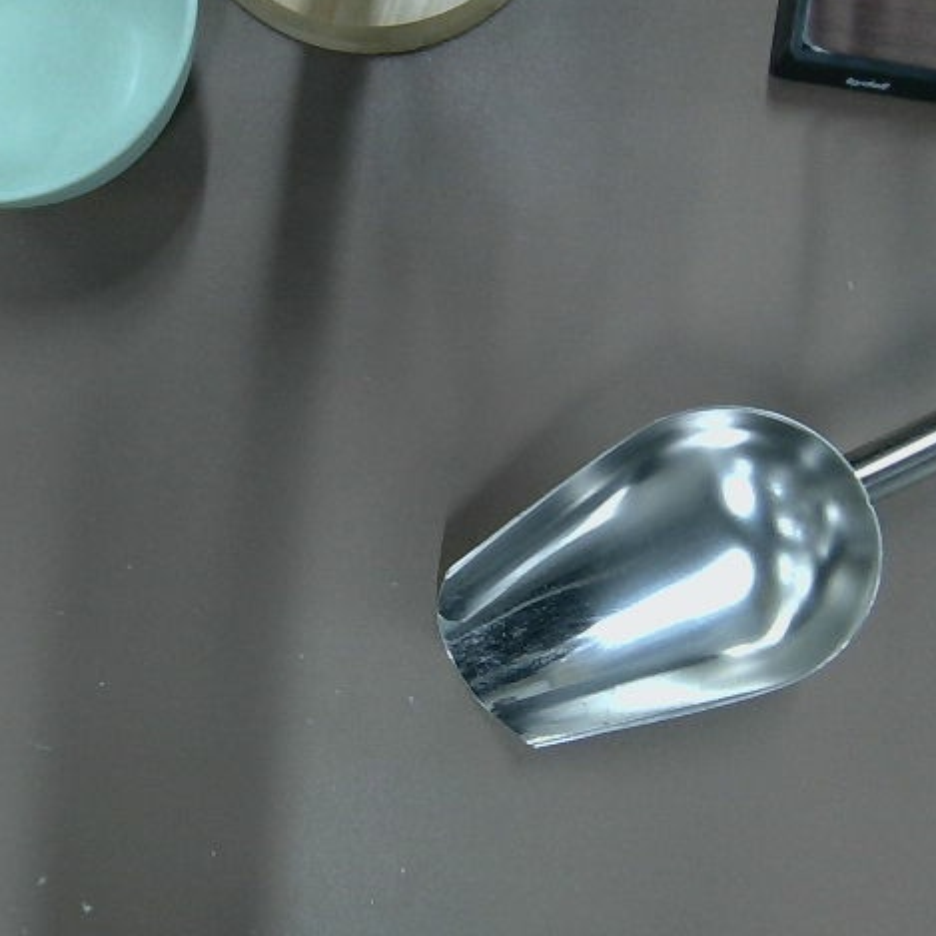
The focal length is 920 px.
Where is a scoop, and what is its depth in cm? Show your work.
Position in the image: (669, 571)
Edge pixels: (697, 410), (770, 691)
Size in pixels = √((770 − 697)² + (691 − 410)²) = 290 px
Physical size ≈ 9.9 cm
Distance from the camera = focal length × physical size / size in pixels = 920 × 9.9 / 290 = 31.4 cm
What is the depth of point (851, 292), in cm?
34.8
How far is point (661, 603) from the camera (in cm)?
32.5
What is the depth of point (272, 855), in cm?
34.5
